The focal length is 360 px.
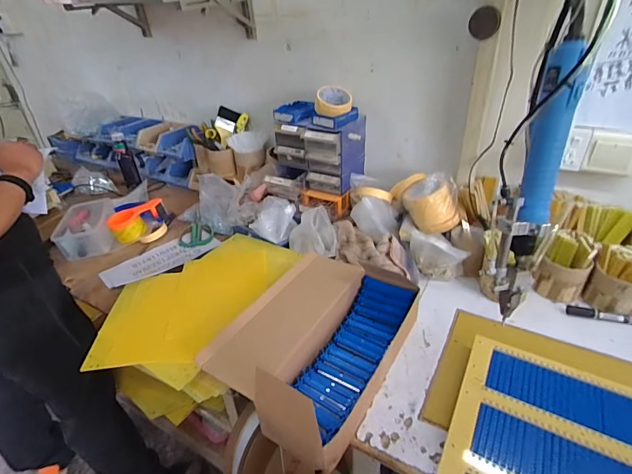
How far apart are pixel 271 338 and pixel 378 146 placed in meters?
0.71

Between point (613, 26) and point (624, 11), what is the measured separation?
0.03 metres

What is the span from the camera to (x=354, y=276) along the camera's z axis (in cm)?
79.1

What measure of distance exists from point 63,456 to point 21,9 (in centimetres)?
211.8

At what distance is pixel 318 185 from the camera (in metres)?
1.06

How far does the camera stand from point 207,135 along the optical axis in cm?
122.5

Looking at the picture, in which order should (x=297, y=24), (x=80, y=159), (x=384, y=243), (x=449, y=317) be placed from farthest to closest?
(x=80, y=159), (x=297, y=24), (x=384, y=243), (x=449, y=317)

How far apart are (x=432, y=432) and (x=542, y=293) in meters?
0.51

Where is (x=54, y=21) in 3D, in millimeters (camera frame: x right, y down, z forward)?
(-1235, -1014, 1687)

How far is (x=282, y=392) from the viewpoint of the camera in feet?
1.60

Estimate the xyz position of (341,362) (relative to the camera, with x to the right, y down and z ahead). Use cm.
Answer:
(4.8, 23.3, 66.3)

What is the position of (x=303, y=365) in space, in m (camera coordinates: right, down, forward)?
(-0.022, 0.230, 0.639)

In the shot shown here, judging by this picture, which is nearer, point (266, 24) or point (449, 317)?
point (449, 317)

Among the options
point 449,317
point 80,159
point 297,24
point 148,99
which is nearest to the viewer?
point 449,317

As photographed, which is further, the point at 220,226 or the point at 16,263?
the point at 220,226

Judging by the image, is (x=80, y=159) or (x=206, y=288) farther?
(x=80, y=159)

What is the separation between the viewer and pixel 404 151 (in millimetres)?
1060

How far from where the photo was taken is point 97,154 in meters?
1.71

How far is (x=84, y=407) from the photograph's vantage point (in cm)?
101.9

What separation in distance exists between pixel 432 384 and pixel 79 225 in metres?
1.19

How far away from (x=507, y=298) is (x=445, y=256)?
1.263ft

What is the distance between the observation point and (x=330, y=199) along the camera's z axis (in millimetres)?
1053

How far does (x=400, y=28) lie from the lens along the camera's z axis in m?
0.91
